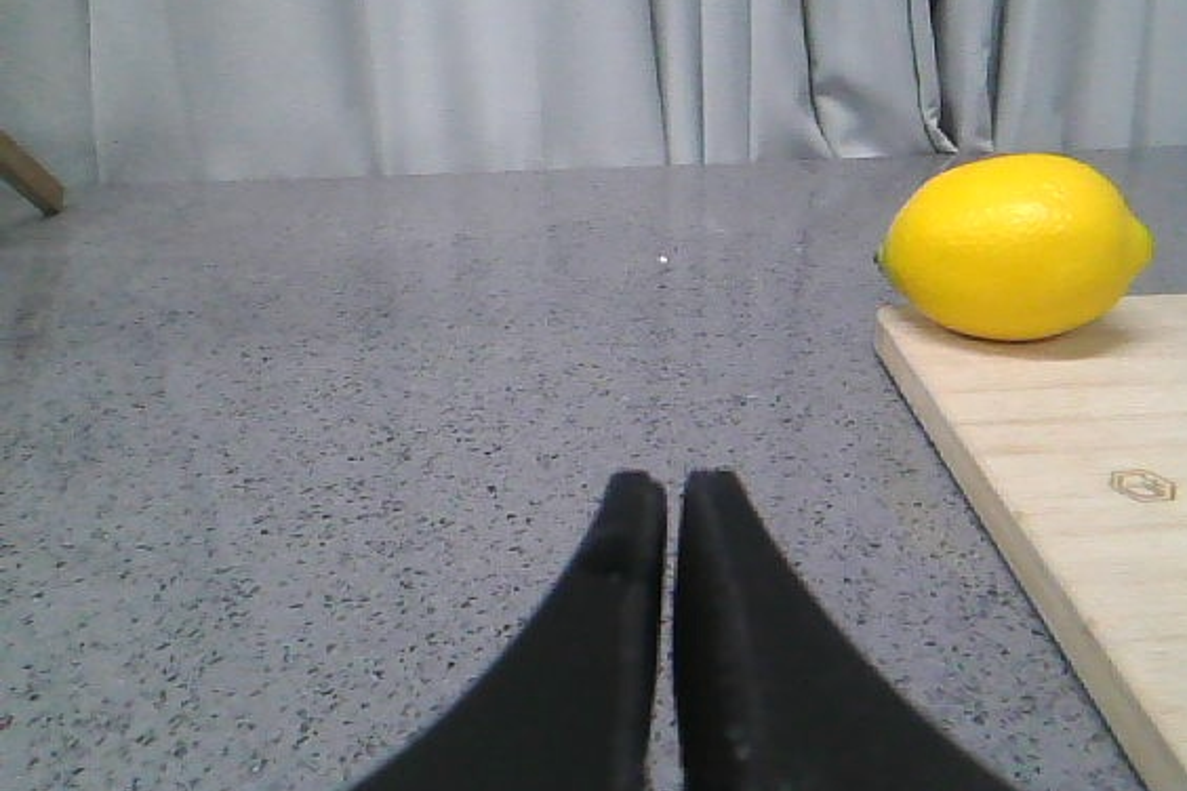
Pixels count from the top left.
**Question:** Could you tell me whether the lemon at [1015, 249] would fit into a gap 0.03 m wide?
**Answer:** No.

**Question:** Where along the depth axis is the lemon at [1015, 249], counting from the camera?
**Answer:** 34.5 cm.

